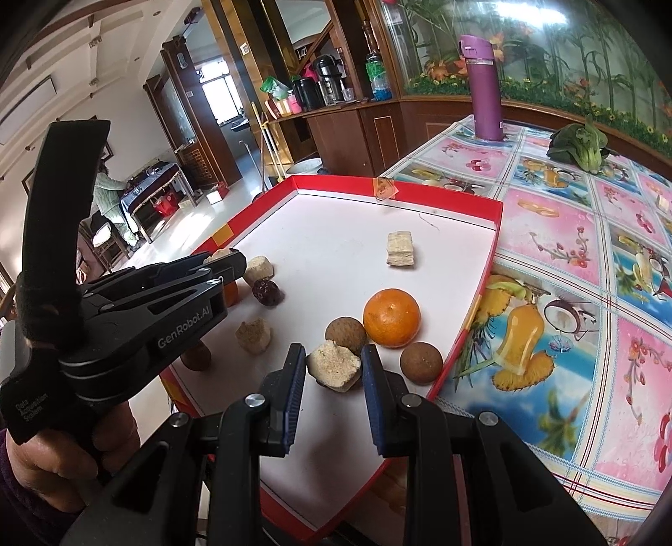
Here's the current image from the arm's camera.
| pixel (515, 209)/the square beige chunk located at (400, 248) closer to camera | the square beige chunk located at (400, 248) |
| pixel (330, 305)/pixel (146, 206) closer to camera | pixel (330, 305) |
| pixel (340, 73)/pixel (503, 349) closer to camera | pixel (503, 349) |
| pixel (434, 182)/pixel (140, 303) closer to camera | pixel (140, 303) |
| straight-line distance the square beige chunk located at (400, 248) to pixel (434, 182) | 18 centimetres |
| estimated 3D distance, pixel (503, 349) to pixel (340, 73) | 187 centimetres |
